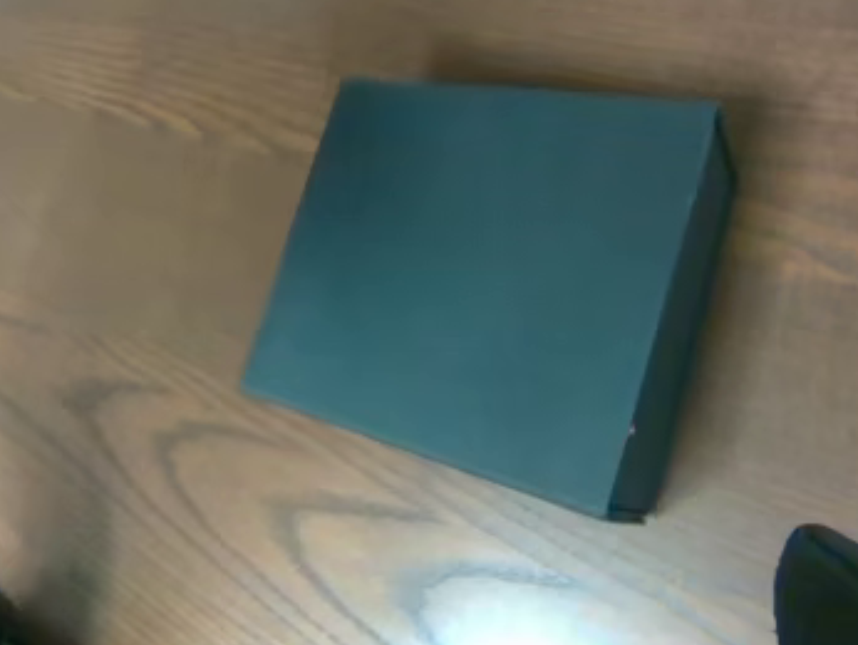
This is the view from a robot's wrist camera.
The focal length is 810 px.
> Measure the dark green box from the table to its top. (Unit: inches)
3.4
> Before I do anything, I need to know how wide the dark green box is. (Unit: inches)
8.2
